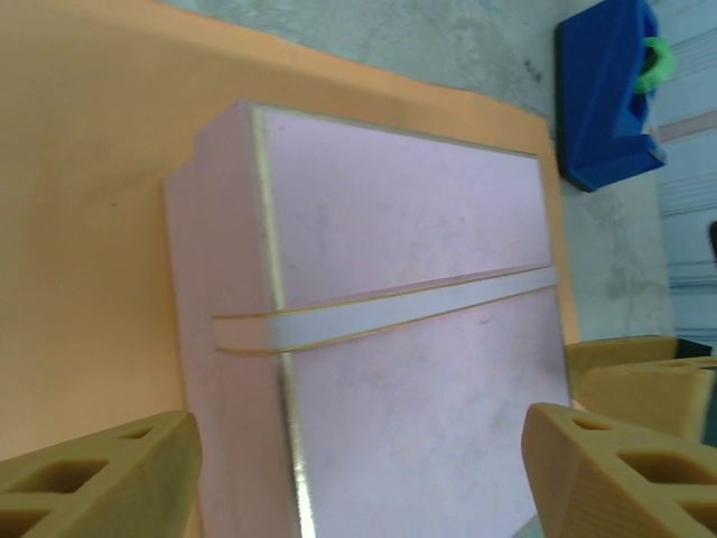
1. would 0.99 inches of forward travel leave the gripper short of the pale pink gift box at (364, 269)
Yes
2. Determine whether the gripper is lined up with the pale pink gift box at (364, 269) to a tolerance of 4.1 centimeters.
Yes
